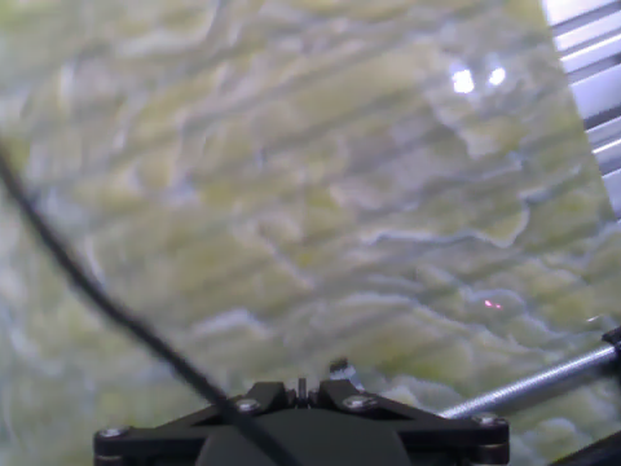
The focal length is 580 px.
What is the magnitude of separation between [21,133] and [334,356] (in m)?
0.306

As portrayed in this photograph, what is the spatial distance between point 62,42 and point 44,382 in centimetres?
27.1

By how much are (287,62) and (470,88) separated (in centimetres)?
14.9

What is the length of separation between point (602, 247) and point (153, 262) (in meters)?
0.371

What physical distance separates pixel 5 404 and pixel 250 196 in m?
0.260

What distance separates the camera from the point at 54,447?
0.483 m

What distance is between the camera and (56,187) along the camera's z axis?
0.466 m

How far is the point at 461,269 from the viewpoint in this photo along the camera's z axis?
48.4cm

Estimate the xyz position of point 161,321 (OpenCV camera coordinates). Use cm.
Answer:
(-12.2, 7.2, 47.8)

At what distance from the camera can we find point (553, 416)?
1.637ft

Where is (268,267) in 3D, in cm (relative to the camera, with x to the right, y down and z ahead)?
(-3.4, 2.8, 47.8)

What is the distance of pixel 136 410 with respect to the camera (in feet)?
1.584

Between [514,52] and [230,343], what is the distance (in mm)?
330

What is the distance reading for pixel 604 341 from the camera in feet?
1.587

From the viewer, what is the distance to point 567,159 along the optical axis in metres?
0.481

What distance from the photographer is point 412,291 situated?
484 millimetres

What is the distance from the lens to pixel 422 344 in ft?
1.602

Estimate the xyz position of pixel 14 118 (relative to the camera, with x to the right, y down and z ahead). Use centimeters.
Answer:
(-23.1, -9.0, 46.0)
